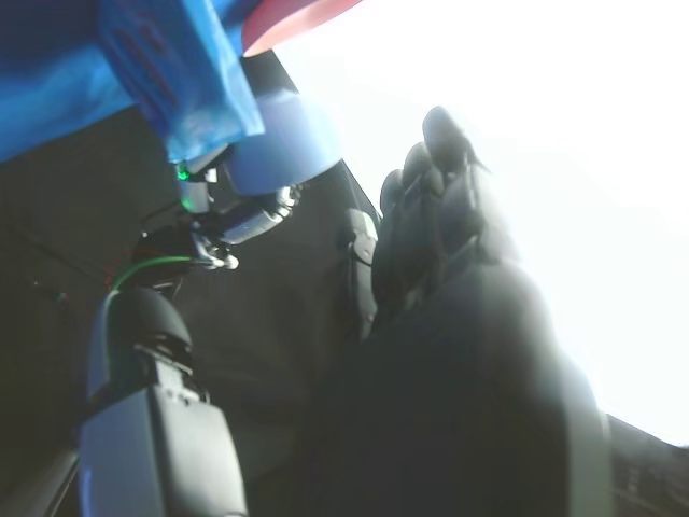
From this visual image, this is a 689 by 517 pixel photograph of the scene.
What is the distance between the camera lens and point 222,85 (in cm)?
12.6
